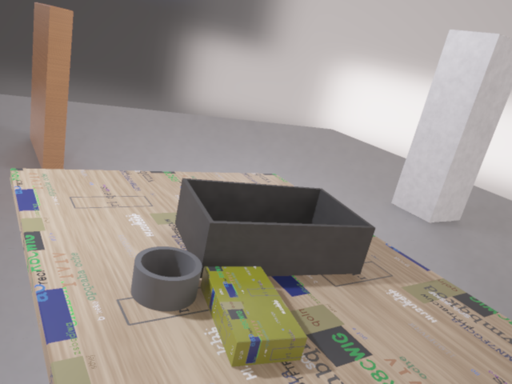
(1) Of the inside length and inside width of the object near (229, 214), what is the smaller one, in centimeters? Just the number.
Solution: 18.0
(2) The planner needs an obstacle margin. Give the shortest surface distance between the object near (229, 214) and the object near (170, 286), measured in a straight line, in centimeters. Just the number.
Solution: 2.2
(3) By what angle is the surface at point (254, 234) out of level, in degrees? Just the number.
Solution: 90
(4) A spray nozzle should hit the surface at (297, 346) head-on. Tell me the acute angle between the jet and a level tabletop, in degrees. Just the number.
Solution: 0
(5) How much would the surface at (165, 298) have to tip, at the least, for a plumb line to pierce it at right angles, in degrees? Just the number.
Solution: 90
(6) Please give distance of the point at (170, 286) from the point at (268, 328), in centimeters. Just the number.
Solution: 13.8
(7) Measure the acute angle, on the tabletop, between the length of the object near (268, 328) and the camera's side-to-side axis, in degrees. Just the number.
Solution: 70
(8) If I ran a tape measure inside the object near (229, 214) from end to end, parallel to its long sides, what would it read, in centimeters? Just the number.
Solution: 29.8
